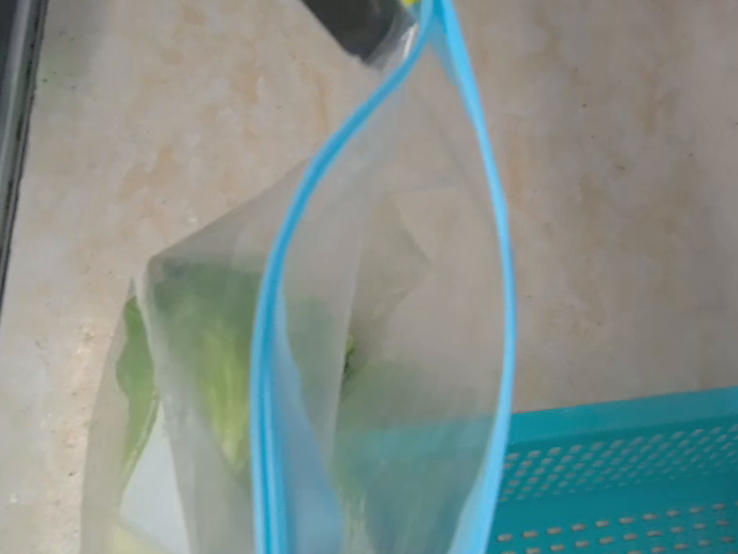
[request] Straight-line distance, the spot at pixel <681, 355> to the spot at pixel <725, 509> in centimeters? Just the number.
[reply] 9.1
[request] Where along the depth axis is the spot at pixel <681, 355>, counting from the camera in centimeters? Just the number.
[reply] 40.0
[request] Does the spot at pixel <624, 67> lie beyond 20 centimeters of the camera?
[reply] yep
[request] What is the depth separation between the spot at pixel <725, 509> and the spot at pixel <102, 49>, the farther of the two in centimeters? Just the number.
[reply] 10.9
